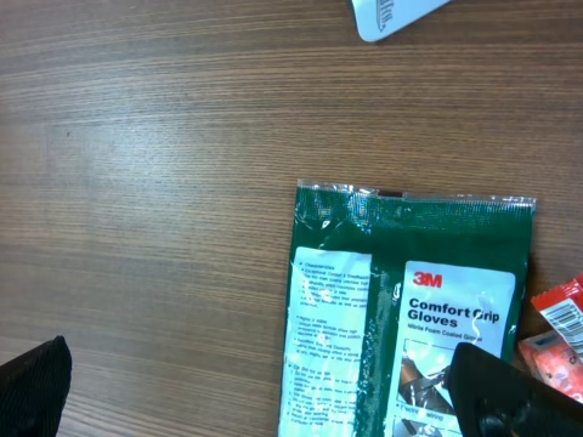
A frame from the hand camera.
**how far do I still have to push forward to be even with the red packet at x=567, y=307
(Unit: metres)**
roughly 0.094 m

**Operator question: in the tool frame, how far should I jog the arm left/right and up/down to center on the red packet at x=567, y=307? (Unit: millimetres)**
159 mm right; 55 mm down

